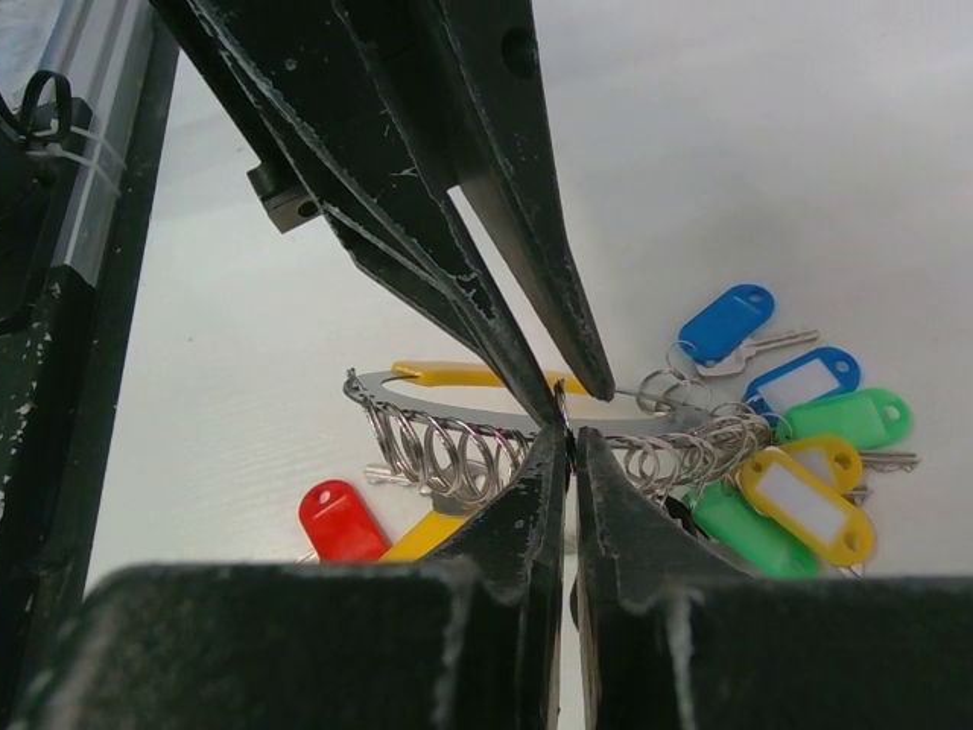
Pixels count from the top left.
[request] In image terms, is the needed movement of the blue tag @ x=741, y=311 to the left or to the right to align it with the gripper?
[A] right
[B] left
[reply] B
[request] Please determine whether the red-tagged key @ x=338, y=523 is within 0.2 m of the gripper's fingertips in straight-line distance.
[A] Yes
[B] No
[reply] A
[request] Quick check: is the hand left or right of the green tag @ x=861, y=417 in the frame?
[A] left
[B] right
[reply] A
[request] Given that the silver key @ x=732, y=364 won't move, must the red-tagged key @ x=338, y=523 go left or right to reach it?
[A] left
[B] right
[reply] B
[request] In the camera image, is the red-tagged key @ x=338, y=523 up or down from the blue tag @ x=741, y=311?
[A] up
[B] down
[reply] B
